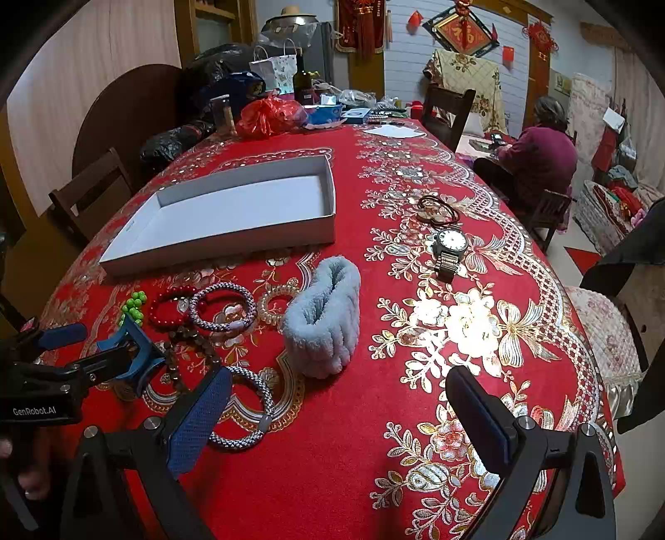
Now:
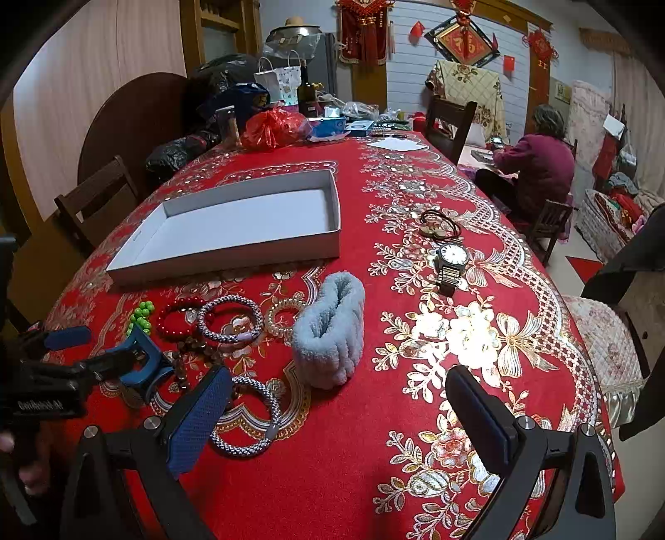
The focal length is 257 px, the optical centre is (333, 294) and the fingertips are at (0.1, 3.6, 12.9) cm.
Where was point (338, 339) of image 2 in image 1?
[332, 326]
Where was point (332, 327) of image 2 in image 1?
[326, 313]
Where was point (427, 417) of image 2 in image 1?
[426, 408]
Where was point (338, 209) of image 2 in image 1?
[333, 194]
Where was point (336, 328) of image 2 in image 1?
[329, 315]
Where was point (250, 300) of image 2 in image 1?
[243, 288]
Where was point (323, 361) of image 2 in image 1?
[317, 348]
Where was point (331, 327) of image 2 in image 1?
[324, 313]
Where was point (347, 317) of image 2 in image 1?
[342, 302]
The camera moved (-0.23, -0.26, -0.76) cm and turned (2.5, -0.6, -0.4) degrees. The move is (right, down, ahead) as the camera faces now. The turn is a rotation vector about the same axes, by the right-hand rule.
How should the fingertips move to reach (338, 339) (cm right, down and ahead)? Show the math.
Match in image 1: (332, 326)
Lens distortion: small
Corrected for the turn = (332, 326) rotated by (-2.5, 0.6, 0.4) degrees = (334, 337)
Parallax in x = 334 − 338 = -4 px, too small to triangulate
Depth by eye ≈ 15.1 cm
Right of the camera = (x − centre x) × depth ÷ focal length = (338 − 333) × 15.1 ÷ 257 = 0.3 cm
Down from the camera = (y − centre y) × depth ÷ focal length = (339 − 294) × 15.1 ÷ 257 = 2.6 cm
From the fingertips = (right, down, depth) − fingertips = (0.3, 2.6, 15.1) − (0.1, 3.6, 12.9) = (0.2, -1.0, 2.2) cm
If I closed now, would that point be between the fingertips? no
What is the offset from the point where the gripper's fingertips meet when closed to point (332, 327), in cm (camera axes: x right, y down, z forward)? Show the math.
Match in image 1: (326, 313)
Lens distortion: small
Corrected for the turn = (326, 313) rotated by (-2.5, 0.6, 0.4) degrees = (328, 324)
Parallax in x = 328 − 332 = -4 px, too small to triangulate
Depth by eye ≈ 15.6 cm
Right of the camera = (x − centre x) × depth ÷ focal length = (332 − 333) × 15.6 ÷ 257 = -0.1 cm
Down from the camera = (y − centre y) × depth ÷ focal length = (327 − 294) × 15.6 ÷ 257 = 2.0 cm
From the fingertips = (right, down, depth) − fingertips = (-0.1, 2.0, 15.6) − (0.1, 3.6, 12.9) = (-0.2, -1.6, 2.7) cm
If I closed now, would that point be between the fingertips? no
